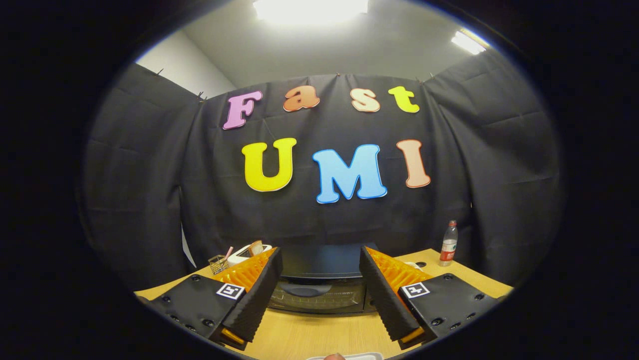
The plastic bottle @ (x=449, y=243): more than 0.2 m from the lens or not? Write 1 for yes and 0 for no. 1
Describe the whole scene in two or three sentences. A round fisheye view shows a light wooden table in front of black curtains, with large colourful letters reading "Fast UMI" on the cloth. Two dark gripper jaws with orange inner surfaces reach in from the bottom left and right. A bottle stands on the right of the table, a glass is on the left, and a dark boxy object sits in the middle.
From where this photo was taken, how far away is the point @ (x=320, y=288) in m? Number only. 0.267
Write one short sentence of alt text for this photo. A two-jawed gripper faces a wooden table and a black curtain with colourful letters spelling "Fast UMI".
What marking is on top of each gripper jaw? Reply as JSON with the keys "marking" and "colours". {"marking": "square fiducial-style tag", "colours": ["black", "white"]}
